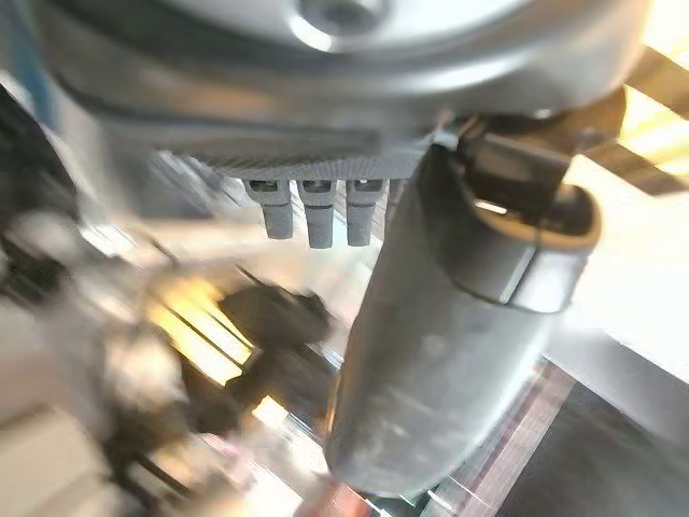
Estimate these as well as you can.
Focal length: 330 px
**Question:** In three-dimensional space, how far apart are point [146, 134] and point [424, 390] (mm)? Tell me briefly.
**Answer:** Approximately 70 millimetres.

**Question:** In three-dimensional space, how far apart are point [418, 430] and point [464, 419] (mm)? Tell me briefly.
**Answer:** Approximately 10 millimetres.

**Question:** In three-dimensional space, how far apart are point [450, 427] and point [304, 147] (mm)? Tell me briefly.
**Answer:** Approximately 65 millimetres.

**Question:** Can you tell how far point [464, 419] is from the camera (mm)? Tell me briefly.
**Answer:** Estimated at 69 millimetres.

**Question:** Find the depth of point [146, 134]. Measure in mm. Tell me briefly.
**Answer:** Its depth is about 58 millimetres.

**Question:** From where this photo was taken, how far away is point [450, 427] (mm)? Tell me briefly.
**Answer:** It's 70 millimetres away.

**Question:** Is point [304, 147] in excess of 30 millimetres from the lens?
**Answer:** Yep

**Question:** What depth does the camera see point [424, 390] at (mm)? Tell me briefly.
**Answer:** About 64 millimetres.

